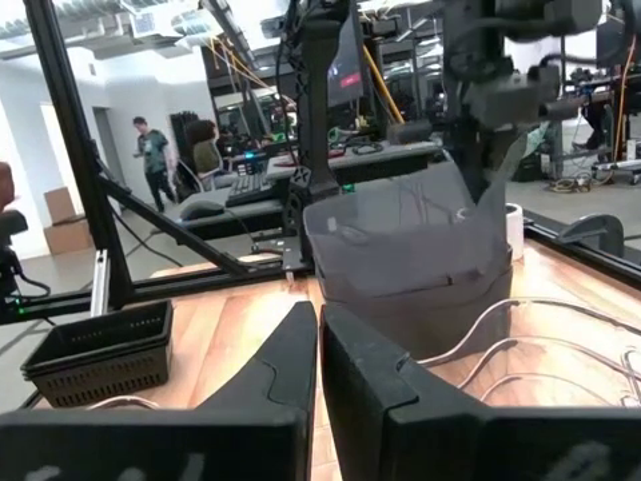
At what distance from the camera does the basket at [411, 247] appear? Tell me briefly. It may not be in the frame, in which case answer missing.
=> Maybe 1.4 ft.
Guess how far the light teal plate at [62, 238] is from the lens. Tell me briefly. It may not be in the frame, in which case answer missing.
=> missing
